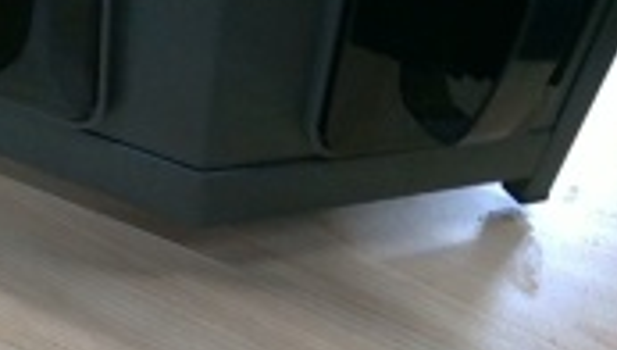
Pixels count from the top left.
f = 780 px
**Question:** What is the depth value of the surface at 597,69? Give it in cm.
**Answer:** 26.2 cm

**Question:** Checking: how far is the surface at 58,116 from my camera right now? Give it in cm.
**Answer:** 21.7 cm

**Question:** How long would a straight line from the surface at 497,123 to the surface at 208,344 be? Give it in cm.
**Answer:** 10.0 cm

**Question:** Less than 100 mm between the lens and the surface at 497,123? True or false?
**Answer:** false

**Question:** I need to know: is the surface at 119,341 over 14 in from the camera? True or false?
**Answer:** false

